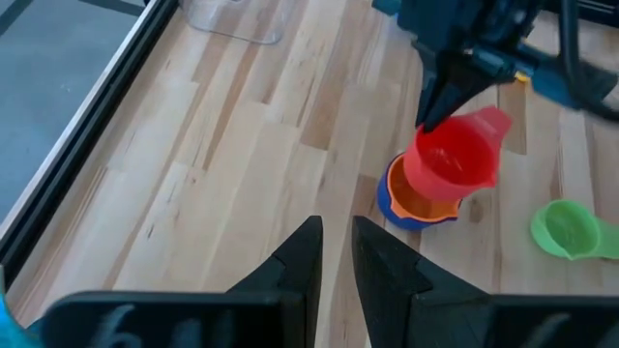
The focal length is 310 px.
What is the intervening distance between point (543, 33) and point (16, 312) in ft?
2.680

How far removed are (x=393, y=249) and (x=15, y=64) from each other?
1.983m

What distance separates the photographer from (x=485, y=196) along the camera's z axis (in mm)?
403

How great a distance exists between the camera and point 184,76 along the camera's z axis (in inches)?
16.90

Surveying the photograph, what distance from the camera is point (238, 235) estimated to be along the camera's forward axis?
1.166 feet

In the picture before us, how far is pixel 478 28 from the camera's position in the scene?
215 mm

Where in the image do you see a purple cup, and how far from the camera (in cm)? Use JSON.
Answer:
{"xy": [396, 215], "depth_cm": 33.2}

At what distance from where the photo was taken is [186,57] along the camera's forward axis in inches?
17.43

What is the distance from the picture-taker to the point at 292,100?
1.417ft

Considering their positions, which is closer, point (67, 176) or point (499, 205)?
point (67, 176)

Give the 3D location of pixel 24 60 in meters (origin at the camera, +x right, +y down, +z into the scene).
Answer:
(-1.318, -0.536, 1.424)

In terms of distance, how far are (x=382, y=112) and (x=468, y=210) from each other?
0.561ft

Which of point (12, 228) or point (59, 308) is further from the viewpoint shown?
point (12, 228)

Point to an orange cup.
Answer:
[416,197]

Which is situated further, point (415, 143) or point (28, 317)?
point (28, 317)

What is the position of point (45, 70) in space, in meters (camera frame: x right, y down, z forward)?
(-1.216, -0.489, 1.416)

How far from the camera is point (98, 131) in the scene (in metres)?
0.381

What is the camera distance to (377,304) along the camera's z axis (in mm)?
80
